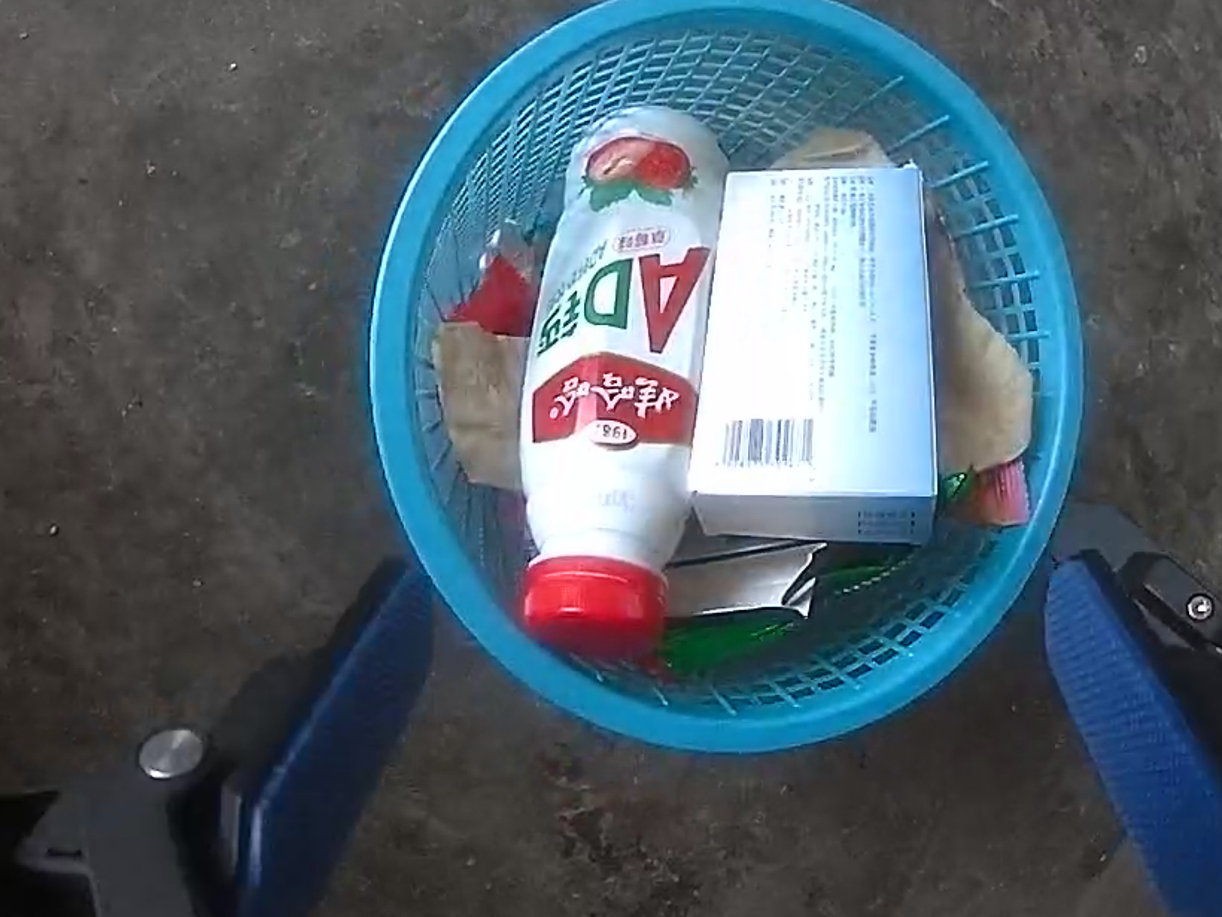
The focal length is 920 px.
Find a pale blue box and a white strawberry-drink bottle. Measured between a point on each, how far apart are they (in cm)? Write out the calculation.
Pale blue box: pixel (823, 354), depth ≈ 28.6 cm
White strawberry-drink bottle: pixel (614, 369), depth ≈ 27.3 cm
Difference in the image plane ≈ 6.4 cm
Depth difference = 28.6 - 27.3 = 1.3 cm
Distance = sqrt(difference in the image plane^2 + depth difference^2) = sqrt(6.4^2 + 1.3^2) = 6.5 cm
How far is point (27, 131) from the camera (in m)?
0.368
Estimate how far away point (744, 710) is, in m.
0.286
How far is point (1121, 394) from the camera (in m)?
0.645
